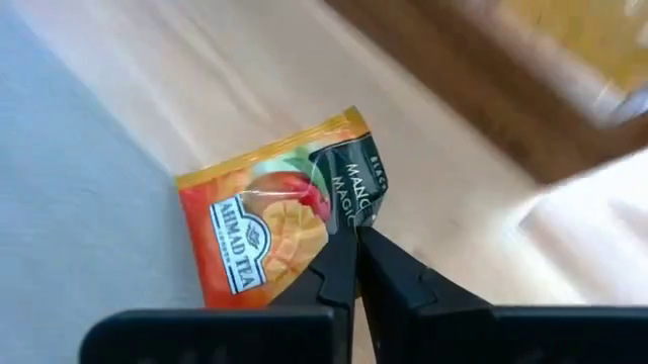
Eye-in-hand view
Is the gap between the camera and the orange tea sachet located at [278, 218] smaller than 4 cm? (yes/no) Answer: No.
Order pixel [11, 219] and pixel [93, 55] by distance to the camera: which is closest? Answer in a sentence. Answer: Pixel [11, 219] sits closer.
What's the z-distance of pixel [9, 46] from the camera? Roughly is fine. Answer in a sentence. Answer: The depth is 13 cm.
